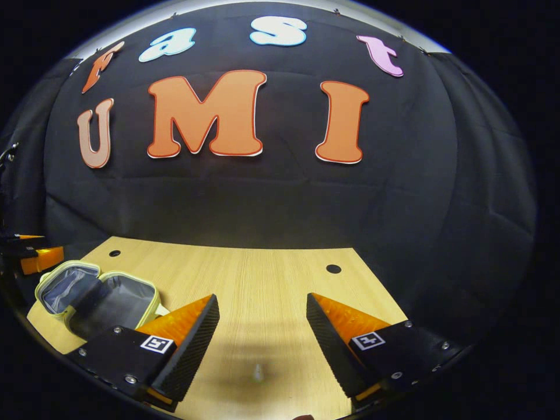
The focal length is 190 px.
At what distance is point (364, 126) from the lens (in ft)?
1.59

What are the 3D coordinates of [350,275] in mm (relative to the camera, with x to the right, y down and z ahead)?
(237, 237, 547)

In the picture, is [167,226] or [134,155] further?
[167,226]

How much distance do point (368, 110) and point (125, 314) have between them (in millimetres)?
912

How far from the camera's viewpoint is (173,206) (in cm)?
55.7

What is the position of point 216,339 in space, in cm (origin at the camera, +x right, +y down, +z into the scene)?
(-11.9, 30.1, 27.9)

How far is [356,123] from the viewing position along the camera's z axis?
48.0 centimetres

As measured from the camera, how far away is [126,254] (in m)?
0.50

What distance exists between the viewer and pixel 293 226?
24.96 inches

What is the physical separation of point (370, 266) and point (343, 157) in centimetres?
56.6

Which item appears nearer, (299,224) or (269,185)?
(269,185)

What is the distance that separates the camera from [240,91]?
0.41 meters

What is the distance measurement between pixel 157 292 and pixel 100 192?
544 mm

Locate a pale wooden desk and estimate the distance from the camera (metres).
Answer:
(256, 280), 0.497 metres

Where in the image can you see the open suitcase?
(98, 297)

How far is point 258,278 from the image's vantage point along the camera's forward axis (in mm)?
506

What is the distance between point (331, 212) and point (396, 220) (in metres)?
0.30

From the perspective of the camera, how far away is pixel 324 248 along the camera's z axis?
27.49 inches
